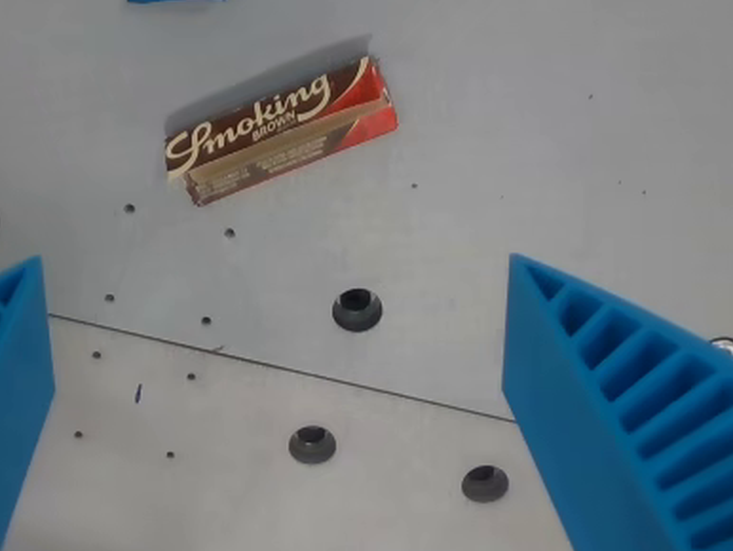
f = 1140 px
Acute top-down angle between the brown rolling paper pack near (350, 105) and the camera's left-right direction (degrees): 20
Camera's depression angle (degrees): 64
